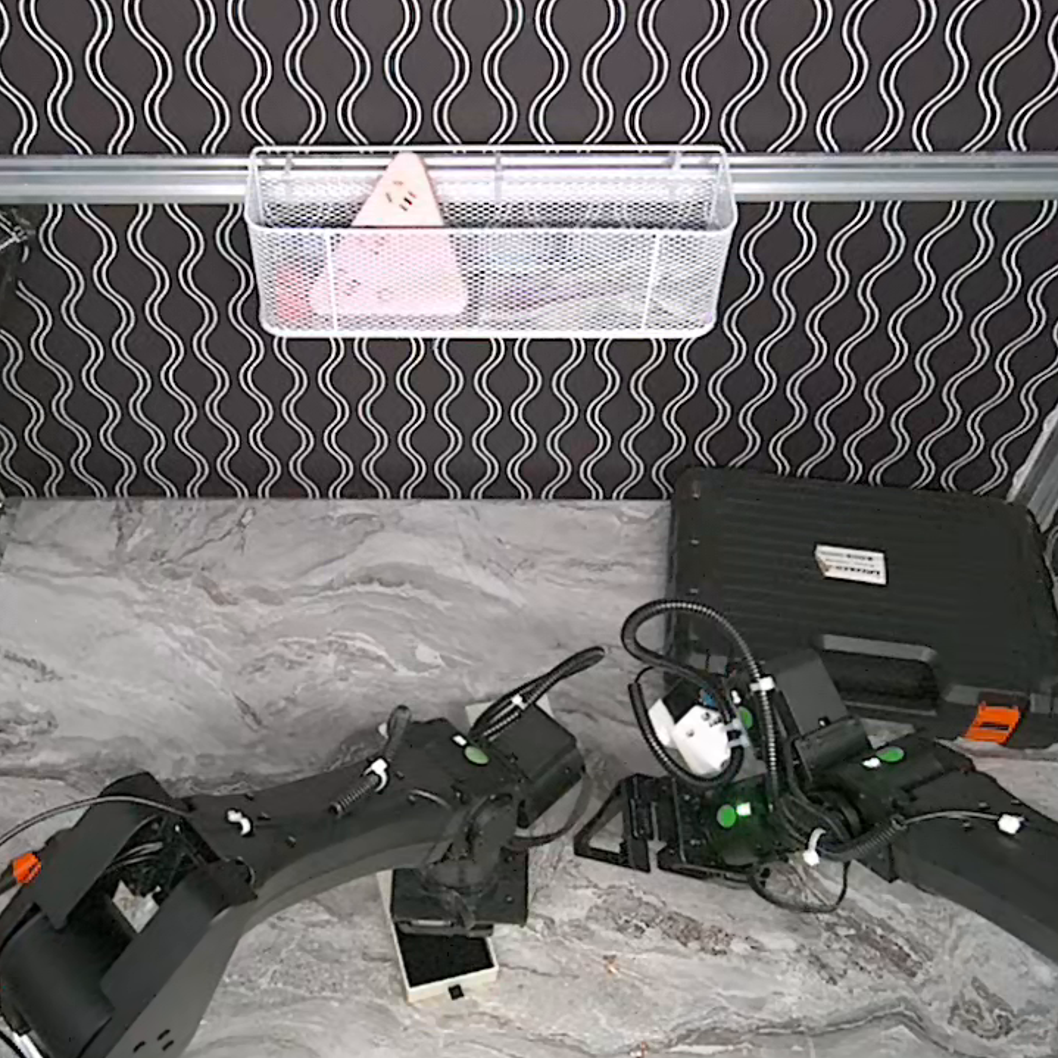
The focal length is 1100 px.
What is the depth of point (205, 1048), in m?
0.86
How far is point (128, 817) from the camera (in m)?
0.51
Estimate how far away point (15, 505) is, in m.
1.24
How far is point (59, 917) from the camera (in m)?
0.51
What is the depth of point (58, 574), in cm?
117.3
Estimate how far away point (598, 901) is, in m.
0.94
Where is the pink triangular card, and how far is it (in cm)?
(398, 258), 87.9 cm
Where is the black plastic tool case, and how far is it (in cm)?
(955, 608), 105.1 cm
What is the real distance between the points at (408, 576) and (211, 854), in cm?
68.1
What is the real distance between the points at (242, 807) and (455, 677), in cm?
55.5
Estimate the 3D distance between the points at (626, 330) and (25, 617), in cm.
67.3
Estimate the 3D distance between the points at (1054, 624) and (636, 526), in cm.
42.1
